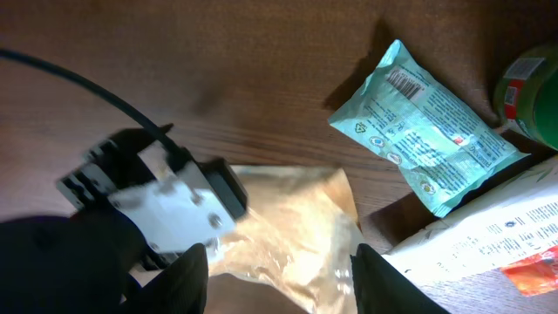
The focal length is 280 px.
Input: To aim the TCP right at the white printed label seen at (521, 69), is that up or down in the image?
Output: Up.
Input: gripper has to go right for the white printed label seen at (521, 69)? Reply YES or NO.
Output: YES.
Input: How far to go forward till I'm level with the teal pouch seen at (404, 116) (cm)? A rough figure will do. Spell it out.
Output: Thirteen centimetres.
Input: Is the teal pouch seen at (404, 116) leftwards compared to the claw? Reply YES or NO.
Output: NO.
